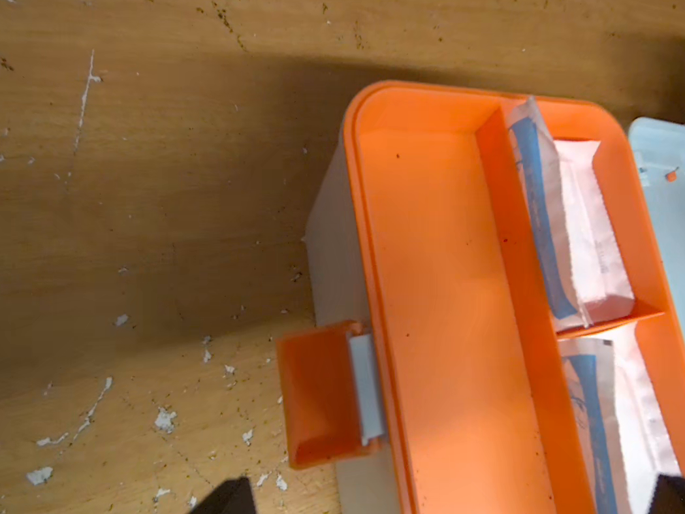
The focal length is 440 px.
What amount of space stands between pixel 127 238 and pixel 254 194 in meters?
0.069

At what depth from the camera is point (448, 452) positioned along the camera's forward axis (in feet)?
0.569

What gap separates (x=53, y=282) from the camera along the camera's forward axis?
0.257 m

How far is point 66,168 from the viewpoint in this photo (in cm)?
27.1

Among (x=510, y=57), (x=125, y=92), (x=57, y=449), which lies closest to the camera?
(x=57, y=449)

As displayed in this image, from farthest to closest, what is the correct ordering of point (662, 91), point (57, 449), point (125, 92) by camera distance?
point (662, 91), point (125, 92), point (57, 449)

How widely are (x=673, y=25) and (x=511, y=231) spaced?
0.493 meters

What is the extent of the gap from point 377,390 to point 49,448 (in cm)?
17.4

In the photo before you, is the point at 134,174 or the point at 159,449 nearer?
the point at 159,449

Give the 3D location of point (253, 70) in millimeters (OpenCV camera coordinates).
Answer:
(-53, -115, 309)

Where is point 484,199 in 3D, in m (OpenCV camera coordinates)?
(0.070, -0.026, 0.203)

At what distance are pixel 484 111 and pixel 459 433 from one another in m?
0.134

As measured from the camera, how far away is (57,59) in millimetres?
283

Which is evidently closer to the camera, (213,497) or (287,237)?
(213,497)

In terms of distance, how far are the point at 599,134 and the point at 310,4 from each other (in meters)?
0.227

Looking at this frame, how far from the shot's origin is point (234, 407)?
0.260 meters

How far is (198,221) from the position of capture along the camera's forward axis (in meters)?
0.279

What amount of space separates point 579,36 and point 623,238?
0.983 ft

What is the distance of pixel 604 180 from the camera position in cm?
21.3

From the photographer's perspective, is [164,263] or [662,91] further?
[662,91]

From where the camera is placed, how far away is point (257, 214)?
287 millimetres

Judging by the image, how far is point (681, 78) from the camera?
0.438m

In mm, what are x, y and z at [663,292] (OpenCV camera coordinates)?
(159, 17, 189)
